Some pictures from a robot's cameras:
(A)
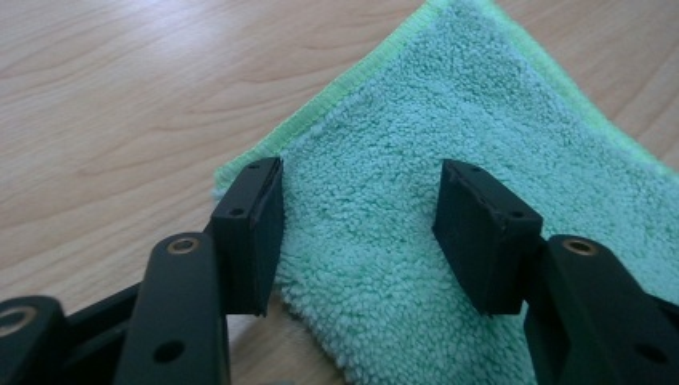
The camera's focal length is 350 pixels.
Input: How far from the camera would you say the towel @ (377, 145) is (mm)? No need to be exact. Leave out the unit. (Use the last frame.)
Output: 112
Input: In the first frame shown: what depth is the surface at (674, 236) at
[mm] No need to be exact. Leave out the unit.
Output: 104
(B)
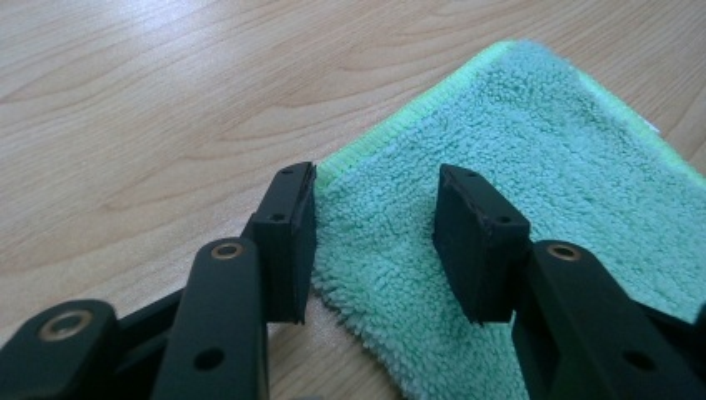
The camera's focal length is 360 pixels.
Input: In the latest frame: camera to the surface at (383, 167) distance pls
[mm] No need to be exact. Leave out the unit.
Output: 106
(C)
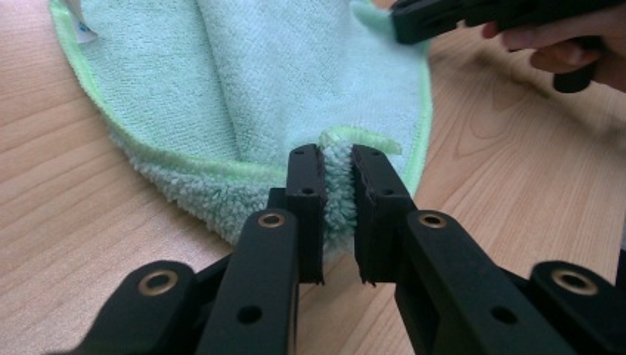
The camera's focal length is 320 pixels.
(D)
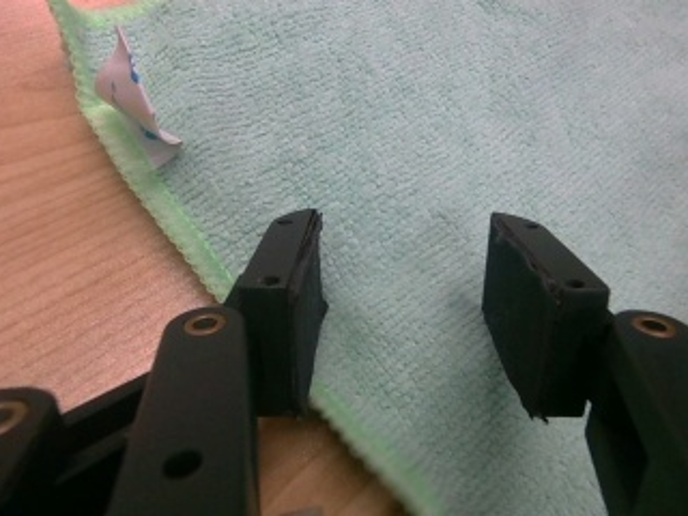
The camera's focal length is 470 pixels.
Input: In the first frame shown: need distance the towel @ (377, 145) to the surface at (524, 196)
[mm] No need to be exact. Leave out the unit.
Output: 49
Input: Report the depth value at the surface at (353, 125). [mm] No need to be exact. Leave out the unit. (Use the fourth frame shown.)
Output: 124
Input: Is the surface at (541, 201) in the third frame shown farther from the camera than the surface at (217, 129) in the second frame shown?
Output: yes
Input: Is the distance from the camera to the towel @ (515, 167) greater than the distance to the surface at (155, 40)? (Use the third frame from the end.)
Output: no
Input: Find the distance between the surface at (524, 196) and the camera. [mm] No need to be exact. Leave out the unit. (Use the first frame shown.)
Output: 108
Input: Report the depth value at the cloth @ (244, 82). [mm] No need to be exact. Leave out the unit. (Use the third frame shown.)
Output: 143
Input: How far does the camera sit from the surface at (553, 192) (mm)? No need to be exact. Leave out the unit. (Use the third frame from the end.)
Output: 107
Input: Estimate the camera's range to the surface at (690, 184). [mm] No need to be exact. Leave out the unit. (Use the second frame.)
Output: 113
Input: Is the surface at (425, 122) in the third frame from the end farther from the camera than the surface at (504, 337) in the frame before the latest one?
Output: yes
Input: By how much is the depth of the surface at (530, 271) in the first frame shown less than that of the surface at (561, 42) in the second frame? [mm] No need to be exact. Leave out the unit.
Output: 84
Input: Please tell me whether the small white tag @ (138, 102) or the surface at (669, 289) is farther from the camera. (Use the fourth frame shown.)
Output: surface at (669, 289)
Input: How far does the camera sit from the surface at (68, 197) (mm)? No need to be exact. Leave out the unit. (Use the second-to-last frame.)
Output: 111
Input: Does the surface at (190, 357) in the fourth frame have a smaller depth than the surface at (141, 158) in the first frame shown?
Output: yes
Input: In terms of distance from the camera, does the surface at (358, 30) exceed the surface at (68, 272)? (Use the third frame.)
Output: yes
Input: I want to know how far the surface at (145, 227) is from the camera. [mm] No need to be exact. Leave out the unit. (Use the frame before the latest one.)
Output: 113
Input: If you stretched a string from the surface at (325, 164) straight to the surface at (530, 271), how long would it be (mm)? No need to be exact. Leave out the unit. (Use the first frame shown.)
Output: 62
